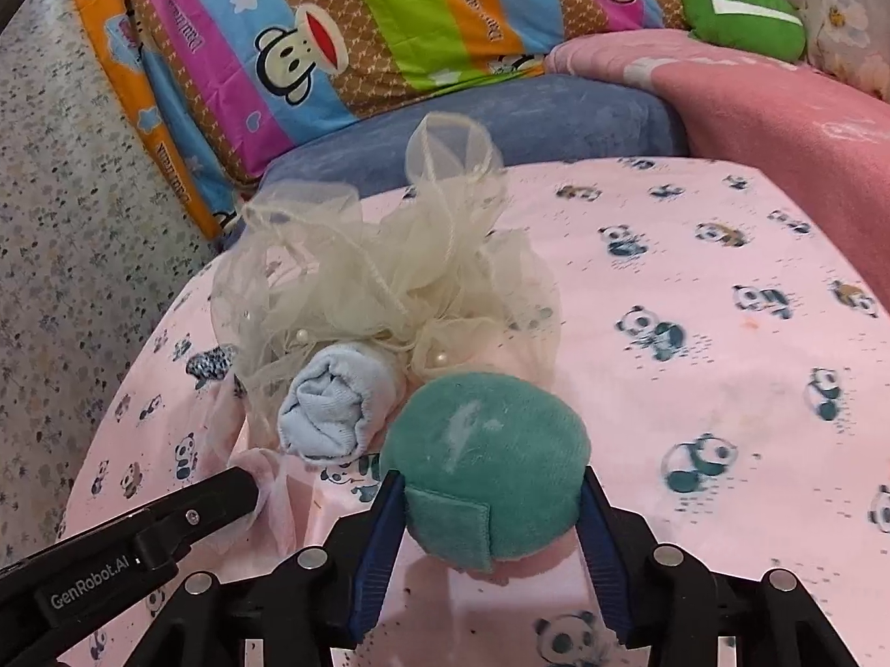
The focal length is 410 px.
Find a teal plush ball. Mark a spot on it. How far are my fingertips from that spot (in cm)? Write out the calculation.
Where the fingertips would meet: pixel (494, 492), depth: about 12.9 cm
Teal plush ball: pixel (489, 455), depth: about 10.7 cm
Ahead = object depth - fingertip depth = 10.7 - 12.9 = -2.2 cm
Right of the fingertips: about -0.1 cm
Down from the fingertips: about -1.7 cm
Distance = sqrt(ahead^2 + right^2 + down^2) = sqrt((-2.2)^2 + (-0.1)^2 + (-1.7)^2) = 2.8 cm
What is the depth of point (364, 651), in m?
0.121
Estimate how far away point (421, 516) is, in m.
0.108
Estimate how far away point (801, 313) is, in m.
0.173
